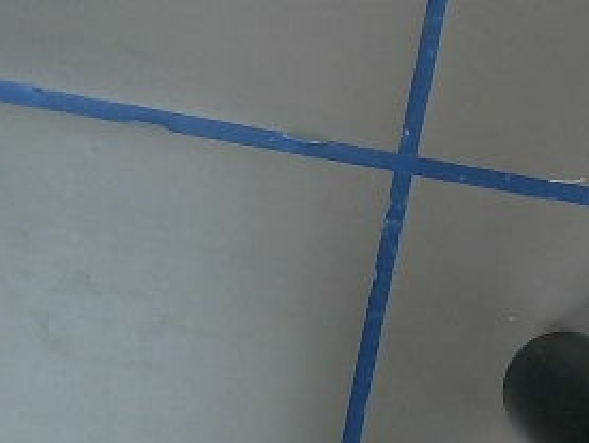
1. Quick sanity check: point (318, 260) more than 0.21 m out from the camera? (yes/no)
Yes
